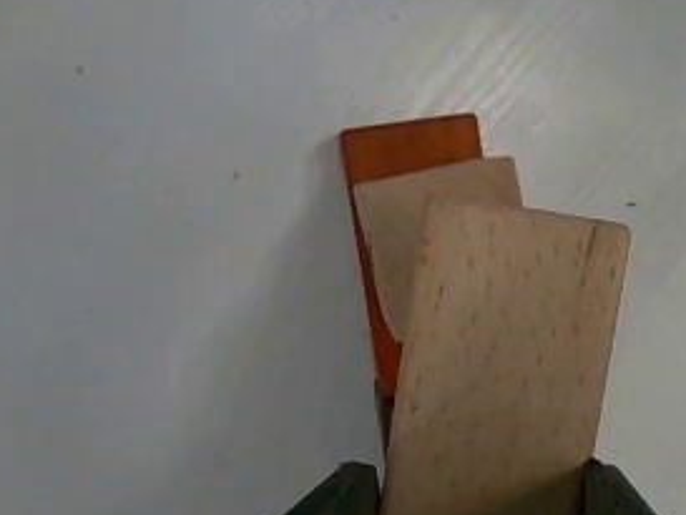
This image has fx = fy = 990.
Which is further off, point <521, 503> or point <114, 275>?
Point <114, 275>
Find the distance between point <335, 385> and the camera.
~24.9 cm
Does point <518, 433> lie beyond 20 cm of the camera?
No
